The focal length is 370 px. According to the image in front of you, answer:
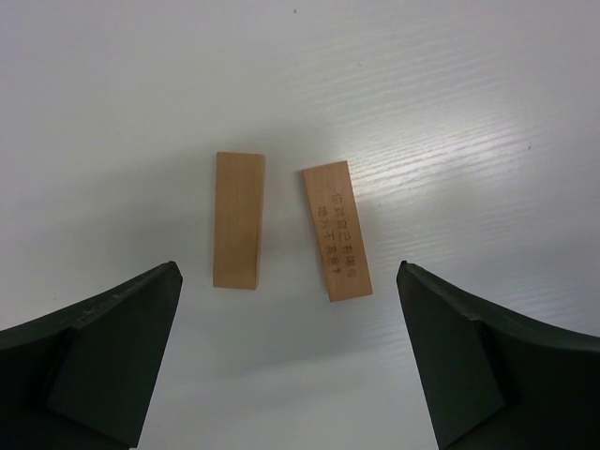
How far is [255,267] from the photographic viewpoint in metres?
0.21

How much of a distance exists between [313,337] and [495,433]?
0.490 ft

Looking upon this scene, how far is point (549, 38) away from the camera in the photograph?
0.20m

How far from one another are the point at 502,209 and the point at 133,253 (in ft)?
0.71

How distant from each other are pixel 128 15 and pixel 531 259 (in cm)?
26.6

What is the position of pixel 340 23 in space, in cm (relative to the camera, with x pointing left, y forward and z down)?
(-2.0, 19.9, -11.0)

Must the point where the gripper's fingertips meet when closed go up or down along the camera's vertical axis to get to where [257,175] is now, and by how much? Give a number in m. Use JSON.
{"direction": "up", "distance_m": 0.046}

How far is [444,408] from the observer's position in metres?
0.10

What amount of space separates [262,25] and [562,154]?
181mm

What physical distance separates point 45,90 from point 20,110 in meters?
0.02

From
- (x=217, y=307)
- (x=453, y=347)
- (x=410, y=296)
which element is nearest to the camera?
(x=453, y=347)

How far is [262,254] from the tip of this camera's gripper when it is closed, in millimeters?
68

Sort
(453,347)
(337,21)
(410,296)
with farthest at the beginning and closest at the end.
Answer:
(337,21), (410,296), (453,347)

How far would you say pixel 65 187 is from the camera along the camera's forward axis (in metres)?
0.21

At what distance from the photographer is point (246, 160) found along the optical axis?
7.87 inches

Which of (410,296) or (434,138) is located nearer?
(410,296)

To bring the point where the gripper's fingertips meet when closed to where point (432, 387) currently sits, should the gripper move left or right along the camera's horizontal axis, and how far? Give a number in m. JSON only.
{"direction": "right", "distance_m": 0.046}

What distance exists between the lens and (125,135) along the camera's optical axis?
0.21 m

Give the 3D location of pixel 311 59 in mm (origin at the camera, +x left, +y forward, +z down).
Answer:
(-4, 201, -91)

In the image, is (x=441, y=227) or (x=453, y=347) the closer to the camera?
(x=453, y=347)

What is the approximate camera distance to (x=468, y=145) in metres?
0.20

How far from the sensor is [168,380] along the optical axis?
0.23m

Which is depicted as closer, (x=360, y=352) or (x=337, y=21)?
(x=337, y=21)

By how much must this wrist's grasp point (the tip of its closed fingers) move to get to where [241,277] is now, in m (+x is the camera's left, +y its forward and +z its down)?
(0.028, 0.058, 0.010)

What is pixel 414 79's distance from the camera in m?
0.20

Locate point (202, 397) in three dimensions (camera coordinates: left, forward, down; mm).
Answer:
(63, 227, 107)

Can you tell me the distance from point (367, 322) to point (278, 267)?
2.44 inches
